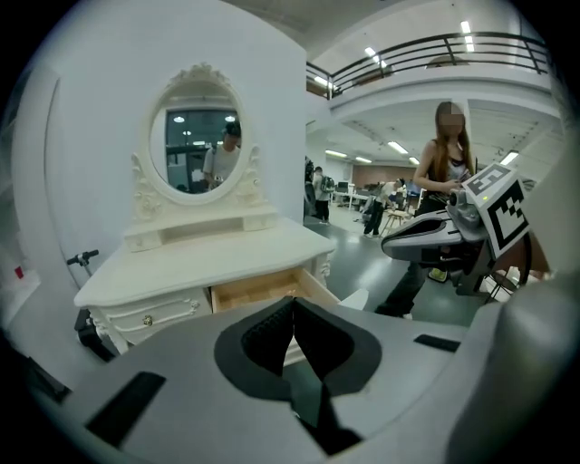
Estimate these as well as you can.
Give the pixel coordinates of the open drawer. (Use "can't see it" if it's out of view.) column 263, row 288
